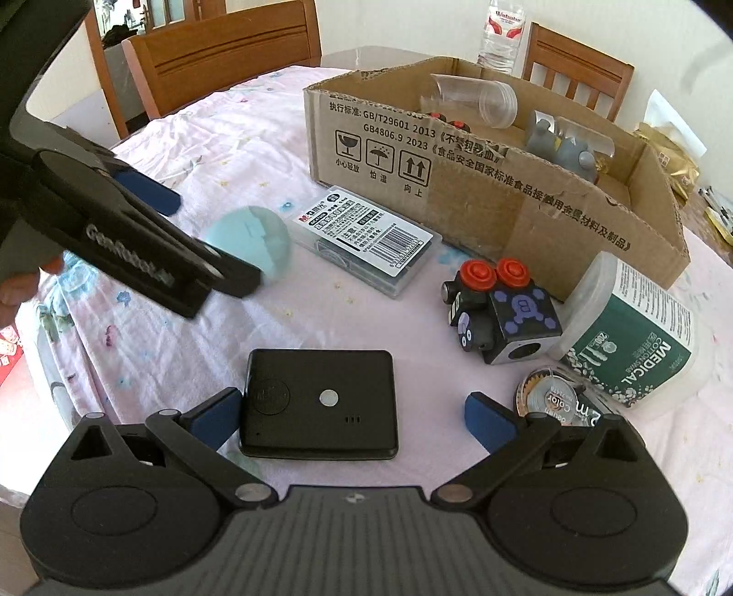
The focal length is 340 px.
Based on this photo, what's the distance between the open cardboard box at x=481, y=201 and the cotton swab tub at x=631, y=334, in inches? Leave out the unit.
4.1
camera to the grey toy at x=563, y=149 longer than camera to the open cardboard box at x=481, y=201?
Yes.
which is deeper the cotton swab tub at x=631, y=334 or point x=486, y=57
point x=486, y=57
How far from the camera would you say point x=146, y=232 is, in inches? Leave out the unit.
3.5
Determine whether point x=421, y=283 is located at a distance greater than 13 in from the camera.
No.
Based on this photo, what's the distance between the grey toy at x=563, y=149 and point x=124, y=273, in inches? Leave out the unit.
12.1
Please tell me the depth of point x=374, y=158 as seen from the camera. Use inches. Leave out the unit.
7.7
